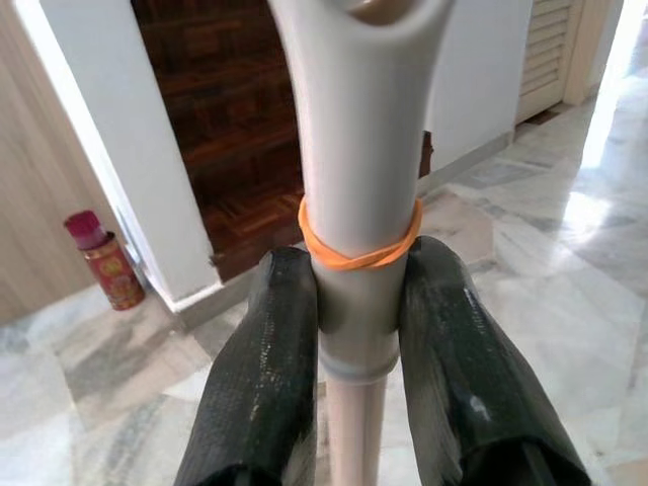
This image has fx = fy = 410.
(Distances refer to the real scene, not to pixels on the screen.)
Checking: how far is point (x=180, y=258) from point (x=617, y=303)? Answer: 113.9 cm.
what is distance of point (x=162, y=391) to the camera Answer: 100.7 cm.
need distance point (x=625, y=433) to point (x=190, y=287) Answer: 104.0 cm.
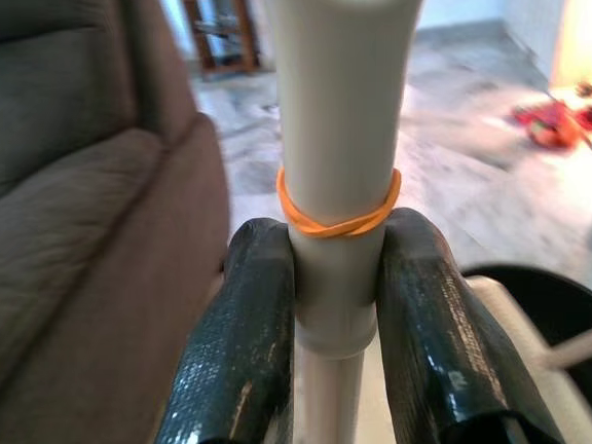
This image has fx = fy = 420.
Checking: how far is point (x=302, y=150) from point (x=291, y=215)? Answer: 1.6 cm.
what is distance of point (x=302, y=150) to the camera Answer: 7.1 cm.
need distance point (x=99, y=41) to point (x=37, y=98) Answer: 16.0 cm.
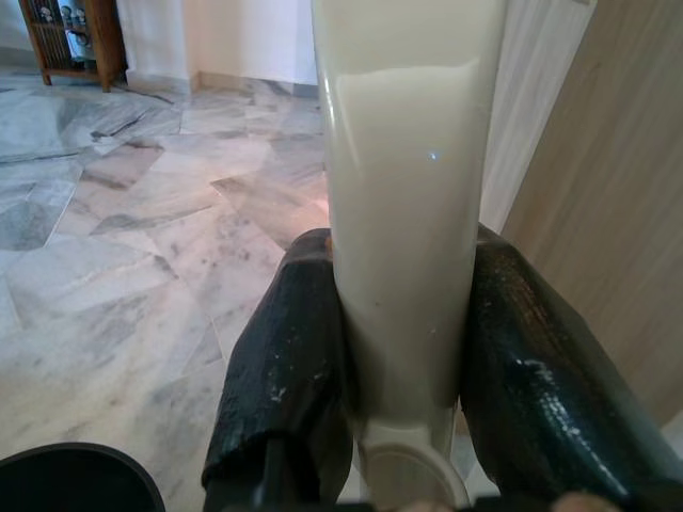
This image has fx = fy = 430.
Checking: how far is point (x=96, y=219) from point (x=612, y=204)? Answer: 137.4 cm.
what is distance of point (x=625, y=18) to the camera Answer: 45.4 cm.
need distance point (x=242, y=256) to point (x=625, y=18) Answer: 105.2 cm.
